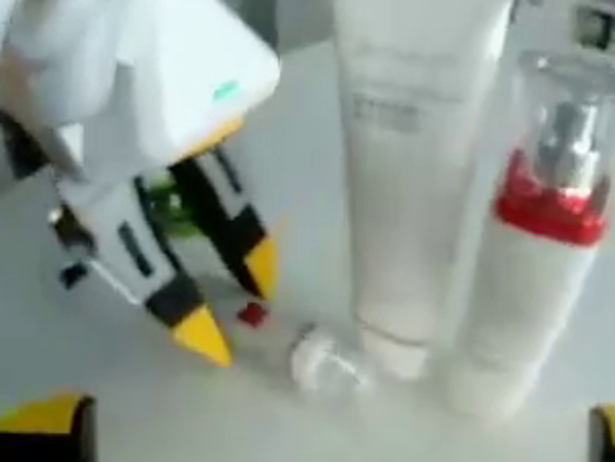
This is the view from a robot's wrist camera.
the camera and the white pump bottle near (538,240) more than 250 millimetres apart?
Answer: No.
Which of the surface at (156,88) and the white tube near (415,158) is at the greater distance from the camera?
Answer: The white tube near (415,158).
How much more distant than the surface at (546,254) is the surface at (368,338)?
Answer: 90 millimetres.
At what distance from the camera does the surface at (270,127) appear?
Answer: 464 millimetres.
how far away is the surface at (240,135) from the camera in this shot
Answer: 455 millimetres.
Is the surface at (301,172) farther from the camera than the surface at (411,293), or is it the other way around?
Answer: The surface at (301,172).
